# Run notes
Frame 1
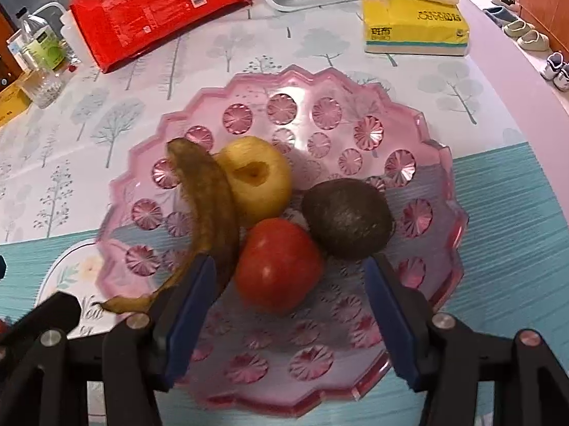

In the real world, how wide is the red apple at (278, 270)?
2.1 in.
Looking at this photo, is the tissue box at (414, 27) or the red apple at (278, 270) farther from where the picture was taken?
The tissue box.
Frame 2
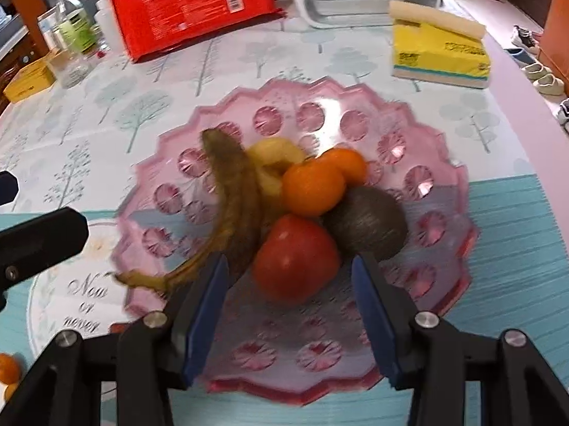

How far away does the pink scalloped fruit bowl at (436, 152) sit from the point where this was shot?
9.2 in.
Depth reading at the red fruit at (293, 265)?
7.8 in.
